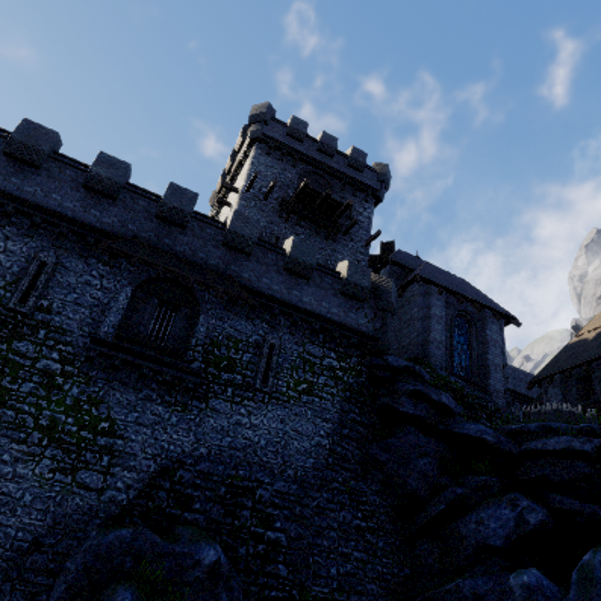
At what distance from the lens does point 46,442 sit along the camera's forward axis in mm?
15648

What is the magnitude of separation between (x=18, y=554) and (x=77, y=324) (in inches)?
292

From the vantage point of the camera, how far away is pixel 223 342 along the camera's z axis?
65.2 feet

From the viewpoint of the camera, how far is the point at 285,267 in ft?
72.5

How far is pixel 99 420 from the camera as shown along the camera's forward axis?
16.6 metres

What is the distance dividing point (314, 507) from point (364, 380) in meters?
6.17

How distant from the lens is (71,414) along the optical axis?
16.3 meters

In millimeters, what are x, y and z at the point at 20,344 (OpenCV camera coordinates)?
(-9523, 1502, 16598)

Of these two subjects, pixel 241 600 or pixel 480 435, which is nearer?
pixel 241 600

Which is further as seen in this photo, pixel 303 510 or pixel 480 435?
pixel 480 435

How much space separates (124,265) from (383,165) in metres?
24.4

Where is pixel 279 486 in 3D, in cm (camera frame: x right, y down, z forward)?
(-76, 688, 1785)

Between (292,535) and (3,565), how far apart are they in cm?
885

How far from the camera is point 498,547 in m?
16.9

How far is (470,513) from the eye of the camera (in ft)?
59.7

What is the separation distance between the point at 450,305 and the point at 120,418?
17.9 m

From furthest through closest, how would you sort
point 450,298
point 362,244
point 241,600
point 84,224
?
point 362,244
point 450,298
point 84,224
point 241,600

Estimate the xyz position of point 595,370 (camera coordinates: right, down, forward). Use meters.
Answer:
(17.38, 4.10, 28.27)

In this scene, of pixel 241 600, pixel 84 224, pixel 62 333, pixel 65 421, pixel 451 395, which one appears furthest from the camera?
pixel 451 395

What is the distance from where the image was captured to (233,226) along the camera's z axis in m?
21.5

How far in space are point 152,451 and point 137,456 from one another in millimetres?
518

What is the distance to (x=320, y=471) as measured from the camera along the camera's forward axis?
19.2 m

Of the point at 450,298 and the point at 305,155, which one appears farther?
the point at 305,155
